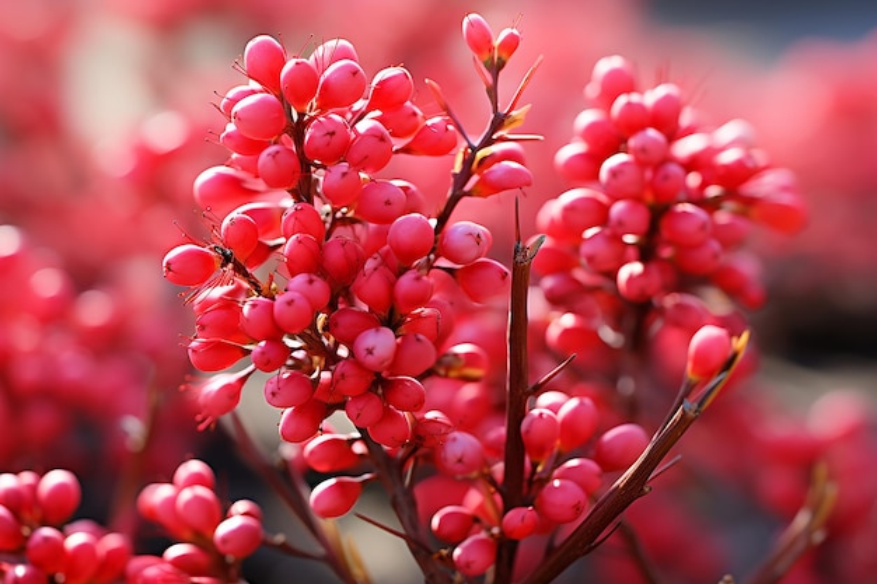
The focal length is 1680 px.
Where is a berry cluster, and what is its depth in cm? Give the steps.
Location: (332, 245)
Edge pixels: (310, 436), (346, 44)
Size in pixels = √((346 - 310)² + (436 - 44)²) = 394 px
True size ≈ 5.6 cm
Distance = focal length × true size / size in pixels = 1680 × 5.6 / 394 = 23.9 cm
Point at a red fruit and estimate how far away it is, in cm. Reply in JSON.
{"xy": [58, 496], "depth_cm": 27.2}
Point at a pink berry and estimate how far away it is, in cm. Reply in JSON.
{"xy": [502, 178], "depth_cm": 24.9}
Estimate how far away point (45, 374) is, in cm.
35.3
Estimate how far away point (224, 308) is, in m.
0.241
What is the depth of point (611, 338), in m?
0.313
